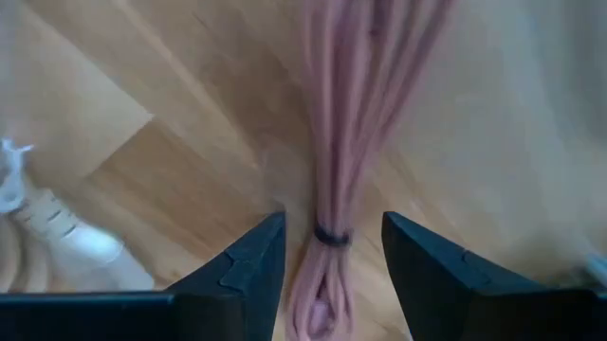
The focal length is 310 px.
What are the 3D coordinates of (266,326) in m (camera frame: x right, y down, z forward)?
(-0.011, 0.039, 0.077)

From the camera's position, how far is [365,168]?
0.112 metres

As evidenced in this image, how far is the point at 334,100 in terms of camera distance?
96 mm

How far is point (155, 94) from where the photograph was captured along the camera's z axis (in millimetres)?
84

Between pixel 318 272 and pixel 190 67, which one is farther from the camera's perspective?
pixel 318 272

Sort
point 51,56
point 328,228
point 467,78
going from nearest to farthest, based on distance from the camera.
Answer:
point 51,56, point 467,78, point 328,228

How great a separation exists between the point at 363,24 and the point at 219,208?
0.077 meters

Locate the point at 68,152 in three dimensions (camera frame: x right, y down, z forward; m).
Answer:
(-0.070, -0.005, 0.088)

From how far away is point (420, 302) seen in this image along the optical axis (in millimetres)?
79

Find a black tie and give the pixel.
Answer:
[329, 235]

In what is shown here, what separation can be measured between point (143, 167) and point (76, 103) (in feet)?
0.080

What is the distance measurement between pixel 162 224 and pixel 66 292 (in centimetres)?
4.6

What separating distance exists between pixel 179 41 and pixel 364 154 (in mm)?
66

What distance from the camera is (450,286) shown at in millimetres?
66

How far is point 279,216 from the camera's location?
101 mm

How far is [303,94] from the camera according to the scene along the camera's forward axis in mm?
94

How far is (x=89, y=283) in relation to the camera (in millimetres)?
113

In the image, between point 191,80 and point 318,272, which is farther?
point 318,272
